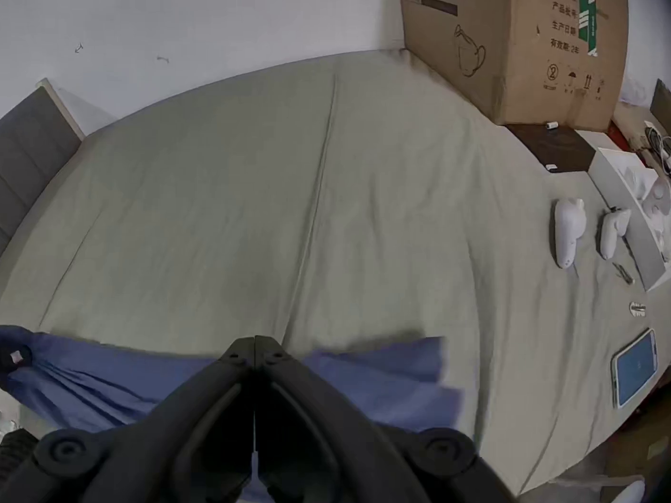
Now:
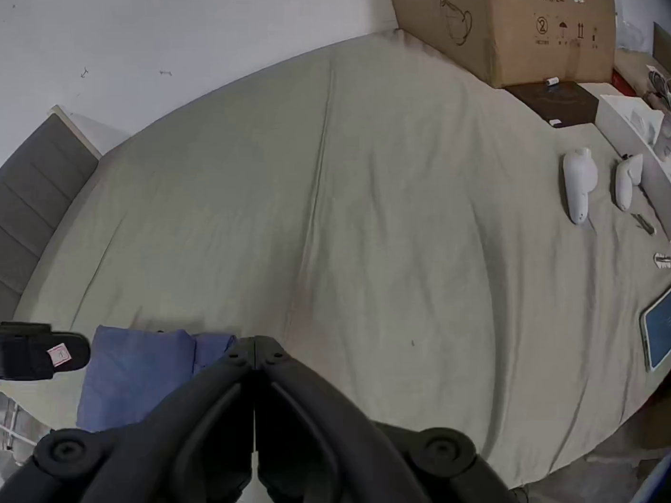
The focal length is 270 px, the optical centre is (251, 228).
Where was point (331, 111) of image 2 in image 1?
[333, 124]
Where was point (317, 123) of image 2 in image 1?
[318, 134]
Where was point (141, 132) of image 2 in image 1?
[129, 117]
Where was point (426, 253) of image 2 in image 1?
[420, 281]
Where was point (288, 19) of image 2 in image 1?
[296, 24]
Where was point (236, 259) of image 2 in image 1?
[228, 267]
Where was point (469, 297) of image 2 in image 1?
[457, 328]
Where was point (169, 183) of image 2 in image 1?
[157, 175]
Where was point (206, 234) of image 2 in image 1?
[195, 236]
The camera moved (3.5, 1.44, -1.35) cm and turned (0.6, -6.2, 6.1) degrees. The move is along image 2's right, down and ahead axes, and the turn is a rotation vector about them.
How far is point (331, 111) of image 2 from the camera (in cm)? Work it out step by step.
Match in image 1: (333, 124)
Lens distortion: too large to triangulate
Estimated depth ≈ 51.7 cm
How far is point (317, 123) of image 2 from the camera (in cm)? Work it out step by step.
Match in image 1: (318, 134)
Lens distortion: too large to triangulate
Estimated depth ≈ 51.2 cm
